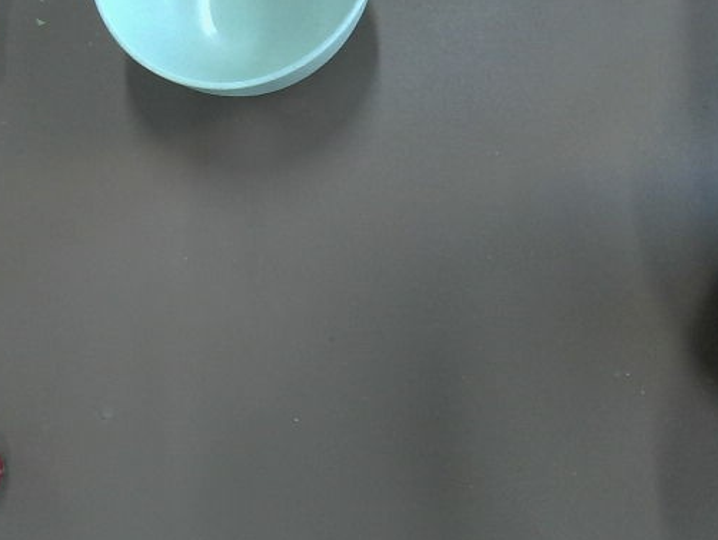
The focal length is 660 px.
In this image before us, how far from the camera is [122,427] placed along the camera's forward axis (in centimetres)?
33.8

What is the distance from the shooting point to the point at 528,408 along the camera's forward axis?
320mm

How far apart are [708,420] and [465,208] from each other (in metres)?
0.148

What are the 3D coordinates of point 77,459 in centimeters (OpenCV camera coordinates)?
(-14.7, 9.9, 33.9)

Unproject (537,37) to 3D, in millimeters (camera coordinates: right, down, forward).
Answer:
(89, -116, 334)

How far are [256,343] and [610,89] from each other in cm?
21.5

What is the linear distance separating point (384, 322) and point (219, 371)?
8.8 cm

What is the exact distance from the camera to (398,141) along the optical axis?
33.7cm

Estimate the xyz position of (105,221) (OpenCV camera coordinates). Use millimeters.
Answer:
(-136, -26, 348)

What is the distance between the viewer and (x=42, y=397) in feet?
1.126

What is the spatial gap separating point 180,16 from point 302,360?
189mm

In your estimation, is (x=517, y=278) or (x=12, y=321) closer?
(x=517, y=278)

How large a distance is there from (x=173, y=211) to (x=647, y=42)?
252 mm

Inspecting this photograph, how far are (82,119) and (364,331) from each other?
0.192 m

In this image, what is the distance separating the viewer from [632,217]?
323 mm

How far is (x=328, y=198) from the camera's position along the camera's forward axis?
338mm

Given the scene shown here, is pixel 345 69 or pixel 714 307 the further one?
pixel 345 69

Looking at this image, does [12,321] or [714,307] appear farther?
[12,321]

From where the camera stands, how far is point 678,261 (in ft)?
1.045

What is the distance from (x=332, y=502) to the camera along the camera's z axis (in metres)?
0.325

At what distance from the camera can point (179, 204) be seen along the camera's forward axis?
1.132 feet
